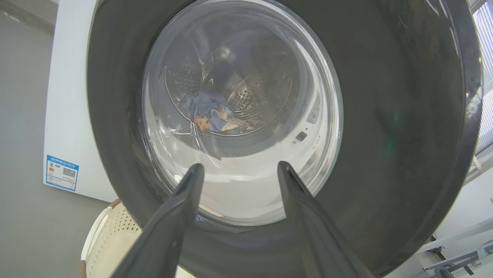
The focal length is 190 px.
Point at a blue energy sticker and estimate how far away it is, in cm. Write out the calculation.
Pixel: (62, 171)
Edges: (46, 169), (76, 177)
Span in pixels = √((76 − 46)² + (177 − 169)²) = 31 px
Actual span ≈ 6.8 cm
Depth = focal length × actual span / span in pixels = 190 × 6.8 / 31 = 41.7 cm
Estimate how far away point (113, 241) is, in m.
0.444
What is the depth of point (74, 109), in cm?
33.3
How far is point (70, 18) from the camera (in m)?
0.255
